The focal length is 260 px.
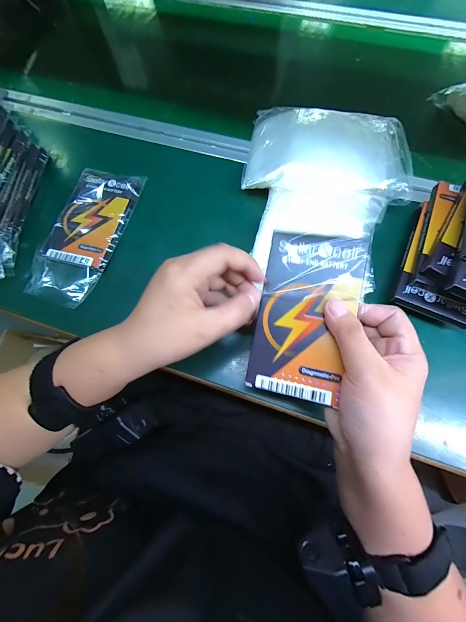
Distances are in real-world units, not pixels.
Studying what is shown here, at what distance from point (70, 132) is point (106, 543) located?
51.6 centimetres

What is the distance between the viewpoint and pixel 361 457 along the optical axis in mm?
175

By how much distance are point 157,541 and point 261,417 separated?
217 millimetres

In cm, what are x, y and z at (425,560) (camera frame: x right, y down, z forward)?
(13.0, 16.8, 17.3)

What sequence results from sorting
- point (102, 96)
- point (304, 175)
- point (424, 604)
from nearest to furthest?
point (424, 604) → point (304, 175) → point (102, 96)

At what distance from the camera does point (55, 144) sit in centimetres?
38.9

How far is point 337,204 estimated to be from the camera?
1.031ft

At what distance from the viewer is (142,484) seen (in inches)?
9.74

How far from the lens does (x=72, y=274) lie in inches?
12.06

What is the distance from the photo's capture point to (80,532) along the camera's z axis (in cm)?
17.3

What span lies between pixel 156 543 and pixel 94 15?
0.994 m

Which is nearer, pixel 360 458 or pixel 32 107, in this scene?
pixel 360 458

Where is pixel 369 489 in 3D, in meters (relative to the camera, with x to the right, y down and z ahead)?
(0.093, 0.122, 0.175)

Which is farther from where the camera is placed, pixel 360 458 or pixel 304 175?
pixel 304 175

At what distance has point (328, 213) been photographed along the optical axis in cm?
31.7

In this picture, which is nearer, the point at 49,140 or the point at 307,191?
the point at 307,191

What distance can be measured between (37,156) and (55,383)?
358mm

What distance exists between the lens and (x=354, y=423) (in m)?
0.176

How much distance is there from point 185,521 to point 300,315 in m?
0.189

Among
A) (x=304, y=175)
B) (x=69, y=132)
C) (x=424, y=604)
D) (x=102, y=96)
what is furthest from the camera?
(x=102, y=96)

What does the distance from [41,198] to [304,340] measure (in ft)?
1.407

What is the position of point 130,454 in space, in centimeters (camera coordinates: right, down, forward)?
(-11.3, 15.9, 28.2)

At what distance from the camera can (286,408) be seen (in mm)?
266
